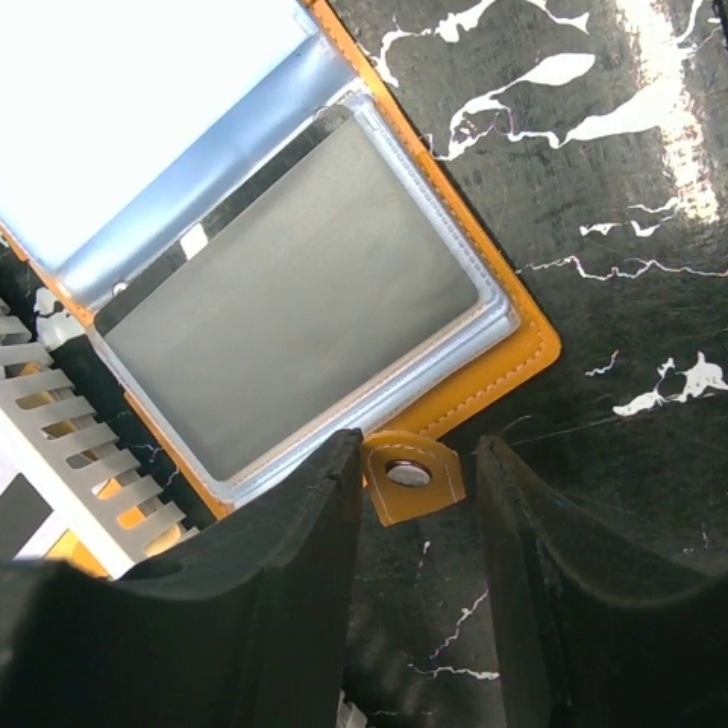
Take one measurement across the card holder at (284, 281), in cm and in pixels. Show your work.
Actual size: about 9.8 cm
Edge pixels: (94, 346), (398, 109)
Size in pixels = sqrt((398 - 94)^2 + (346 - 109)^2) = 385 px
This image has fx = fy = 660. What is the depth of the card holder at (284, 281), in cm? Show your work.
Depth = focal length * actual size / size in pixels = 660 * 9.8 / 385 = 16.8 cm
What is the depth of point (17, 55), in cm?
16.1
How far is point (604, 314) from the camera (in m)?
0.157
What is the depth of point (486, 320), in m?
0.149
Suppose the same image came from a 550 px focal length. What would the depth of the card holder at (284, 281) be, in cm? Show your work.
Depth = focal length * actual size / size in pixels = 550 * 9.8 / 385 = 14.0 cm
